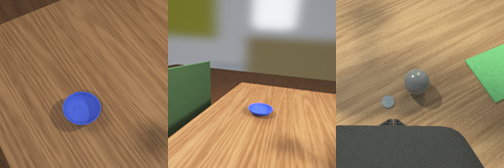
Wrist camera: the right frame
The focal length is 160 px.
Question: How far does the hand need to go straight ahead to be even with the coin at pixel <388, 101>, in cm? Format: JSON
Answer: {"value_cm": 7.9}

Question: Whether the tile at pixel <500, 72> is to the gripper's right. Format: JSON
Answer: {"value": true}

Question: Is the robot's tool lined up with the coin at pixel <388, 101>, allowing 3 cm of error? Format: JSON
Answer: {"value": true}

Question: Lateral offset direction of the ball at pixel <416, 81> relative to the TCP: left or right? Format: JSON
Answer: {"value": "right"}

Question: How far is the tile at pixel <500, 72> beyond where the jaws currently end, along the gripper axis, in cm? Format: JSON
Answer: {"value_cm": 10.8}

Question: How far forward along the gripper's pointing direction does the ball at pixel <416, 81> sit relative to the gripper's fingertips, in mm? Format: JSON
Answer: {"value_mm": 61}

